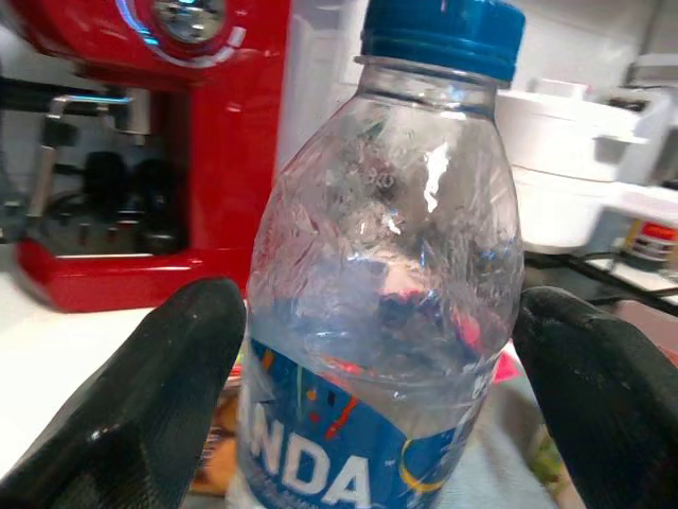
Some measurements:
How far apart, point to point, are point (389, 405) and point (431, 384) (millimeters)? approximately 10mm
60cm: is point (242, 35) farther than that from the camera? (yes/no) no
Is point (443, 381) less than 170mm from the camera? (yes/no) yes
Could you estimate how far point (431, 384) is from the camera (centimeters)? approximately 8.8cm
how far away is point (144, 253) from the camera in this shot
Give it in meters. approximately 0.362m
